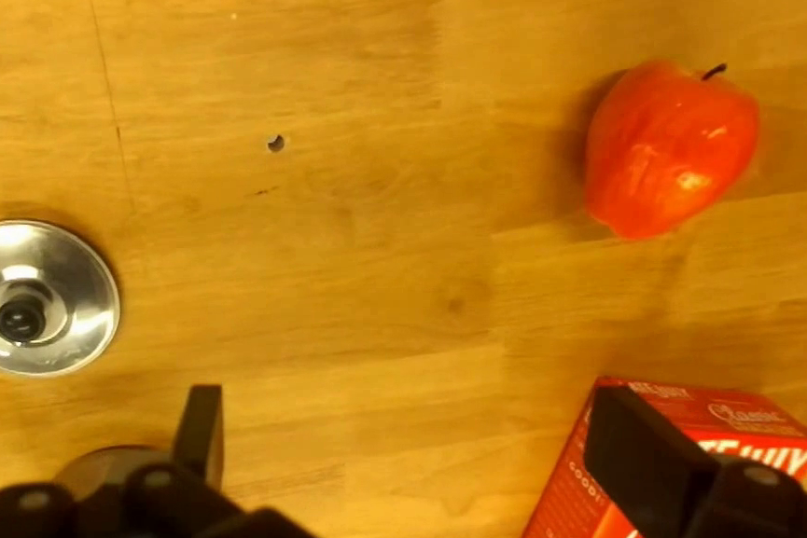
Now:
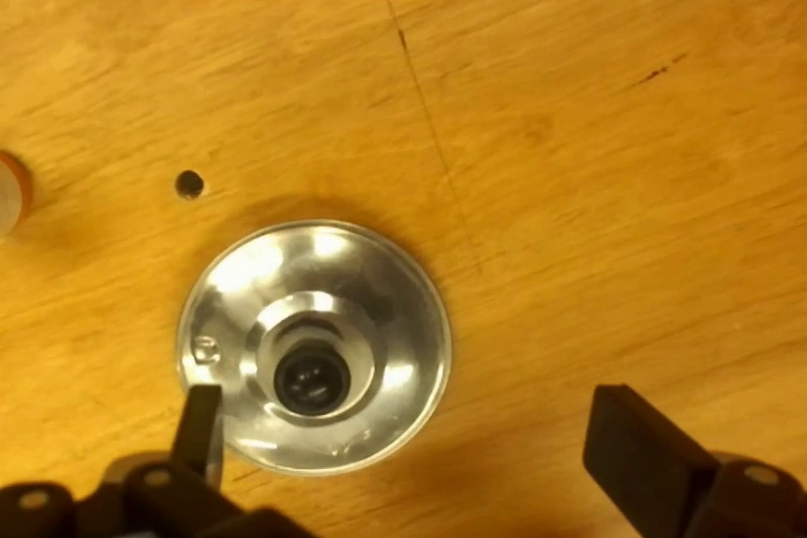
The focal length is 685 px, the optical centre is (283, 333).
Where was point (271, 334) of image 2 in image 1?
[4, 285]
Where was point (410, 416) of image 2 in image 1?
[86, 351]
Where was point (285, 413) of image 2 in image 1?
[0, 336]
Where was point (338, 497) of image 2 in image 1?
[35, 391]
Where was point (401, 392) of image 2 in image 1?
[82, 337]
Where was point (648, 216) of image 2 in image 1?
[247, 268]
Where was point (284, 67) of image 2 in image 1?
[40, 127]
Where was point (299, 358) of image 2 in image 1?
[14, 307]
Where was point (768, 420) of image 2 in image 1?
[299, 393]
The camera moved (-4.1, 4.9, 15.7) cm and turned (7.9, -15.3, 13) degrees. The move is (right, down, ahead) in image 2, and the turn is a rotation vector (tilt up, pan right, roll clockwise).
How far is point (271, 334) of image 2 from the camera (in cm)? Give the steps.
Match in image 1: (4, 285)
Lens distortion: small
Corrected for the turn = (4, 285) rotated by (-7.9, 15.3, -13) degrees = (206, 420)
Disparity in y = 420 - 334 = 86 px
Pixels from centre = 420 - 333 = 87 px
Depth = (focal length * move down - pixels from centre * move ahead) / disparity = (685 * 4.9 - 87 * 15.7) / 86 = (3356.5 - 1365.9) / 86 = 1990.6 / 86 = 23.1 cm
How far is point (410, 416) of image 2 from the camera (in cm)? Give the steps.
Match in image 1: (86, 351)
Lens distortion: small
Corrected for the turn = (86, 351) rotated by (-7.9, 15.3, -13) degrees = (291, 466)
Disparity in x = 291 - 410 = -119 px
Pixels from centre = 291 - 283 = 8 px
Depth = (focal length * move right - pixels from centre * move ahead) / disparity = (685 * (-4.1) - 8 * 15.7) / (-119) = (-2808.5 - 125.6) / (-119) = -2934.1 / (-119) = 24.7 cm
